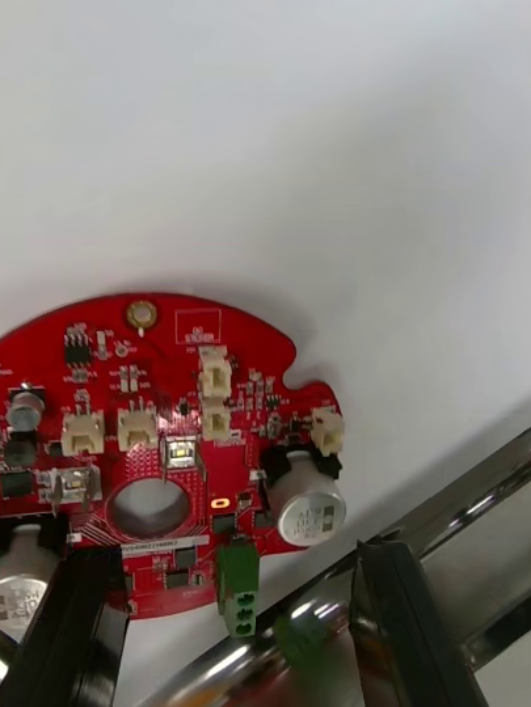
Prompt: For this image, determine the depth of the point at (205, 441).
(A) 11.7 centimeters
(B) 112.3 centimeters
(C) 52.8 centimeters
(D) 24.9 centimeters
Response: A

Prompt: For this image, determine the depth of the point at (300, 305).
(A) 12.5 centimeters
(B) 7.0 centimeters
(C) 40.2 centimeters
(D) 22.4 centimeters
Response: A

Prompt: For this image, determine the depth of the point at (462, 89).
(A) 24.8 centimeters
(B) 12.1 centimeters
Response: B

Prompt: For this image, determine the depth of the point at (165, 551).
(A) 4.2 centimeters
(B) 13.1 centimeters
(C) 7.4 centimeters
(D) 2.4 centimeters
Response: B

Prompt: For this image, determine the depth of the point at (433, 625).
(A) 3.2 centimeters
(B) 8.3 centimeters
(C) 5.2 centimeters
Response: B

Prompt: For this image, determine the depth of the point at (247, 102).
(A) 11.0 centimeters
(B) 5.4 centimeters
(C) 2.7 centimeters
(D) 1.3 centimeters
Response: A

